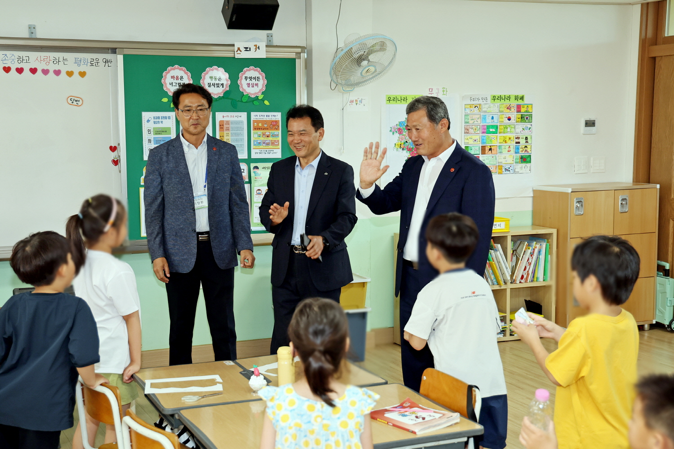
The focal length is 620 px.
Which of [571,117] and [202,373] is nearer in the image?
[202,373]

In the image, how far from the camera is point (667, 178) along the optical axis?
525cm

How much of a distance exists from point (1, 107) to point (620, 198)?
15.1ft

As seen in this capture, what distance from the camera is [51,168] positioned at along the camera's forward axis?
3.98 m

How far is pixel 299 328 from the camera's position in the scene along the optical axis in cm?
120

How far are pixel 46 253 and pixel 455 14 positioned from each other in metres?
4.19

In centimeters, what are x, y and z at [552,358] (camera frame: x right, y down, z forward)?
(54, 34, 156)

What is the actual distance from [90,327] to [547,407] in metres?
1.19

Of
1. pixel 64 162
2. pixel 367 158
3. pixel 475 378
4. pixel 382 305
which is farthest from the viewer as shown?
pixel 382 305

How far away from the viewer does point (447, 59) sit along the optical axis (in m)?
4.89

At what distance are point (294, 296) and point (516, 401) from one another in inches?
61.4

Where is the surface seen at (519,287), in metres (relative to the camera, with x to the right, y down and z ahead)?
(1.41, 0.49, 4.77)

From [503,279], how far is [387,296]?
3.04 ft

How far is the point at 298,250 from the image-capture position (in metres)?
3.07

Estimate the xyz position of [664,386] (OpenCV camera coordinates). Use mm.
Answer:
(490, 242, 922)

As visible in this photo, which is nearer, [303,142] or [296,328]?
[296,328]

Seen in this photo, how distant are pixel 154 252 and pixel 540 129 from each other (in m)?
3.74

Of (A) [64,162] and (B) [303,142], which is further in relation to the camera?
(A) [64,162]

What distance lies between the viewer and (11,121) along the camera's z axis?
3863mm

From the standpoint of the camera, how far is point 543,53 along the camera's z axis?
5145 mm

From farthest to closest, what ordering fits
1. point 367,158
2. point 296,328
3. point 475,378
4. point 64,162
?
1. point 64,162
2. point 367,158
3. point 475,378
4. point 296,328

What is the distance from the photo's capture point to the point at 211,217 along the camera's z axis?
295cm

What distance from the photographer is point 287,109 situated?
175 inches
